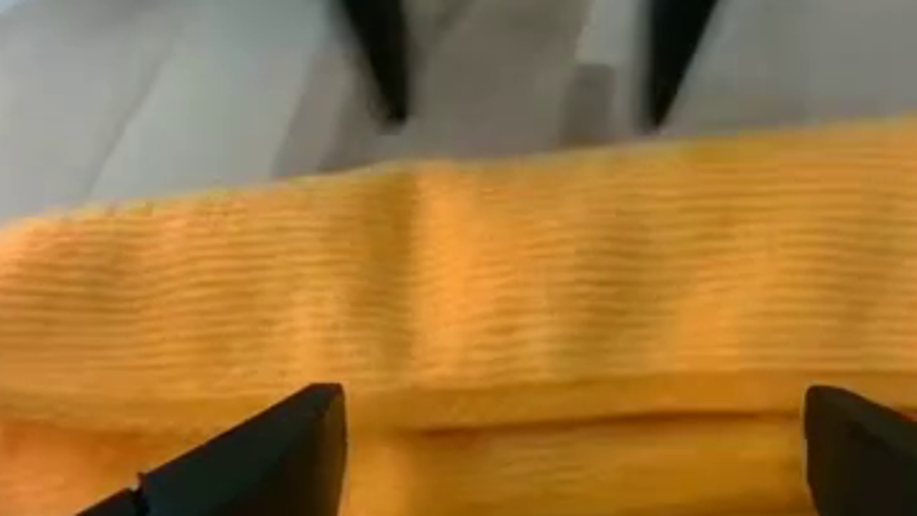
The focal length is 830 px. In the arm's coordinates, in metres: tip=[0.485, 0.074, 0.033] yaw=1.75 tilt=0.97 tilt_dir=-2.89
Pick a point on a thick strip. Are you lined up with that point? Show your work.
Thick strip: at (568, 282)
Where the gripper would land if lowered vertically: (576, 421)
Offset right in the picture ≈ 0.001 m
Offset up in the picture ≈ 0.020 m
Picture right, in the arm's axes = (cos(yaw), sin(yaw)) = (cos(1.75), sin(1.75)) = (-0.178, 0.984)
Picture up, in the arm's axes = (-sin(yaw), cos(yaw)) = (-0.984, -0.178)
Move = offset right × picture right + offset up × picture up = 0.001 × (-0.178, 0.984) + 0.020 × (-0.984, -0.178) = (-0.020, -0.003) m
Target = tip + move = (0.485, 0.074) + (-0.020, -0.003) = (0.465, 0.071) m
Length of the move = √((-0.020)² + (-0.003)²) = 0.02022 m
Lined up (within 0.02 m)? 0.02022 ≥ 0.02, so no
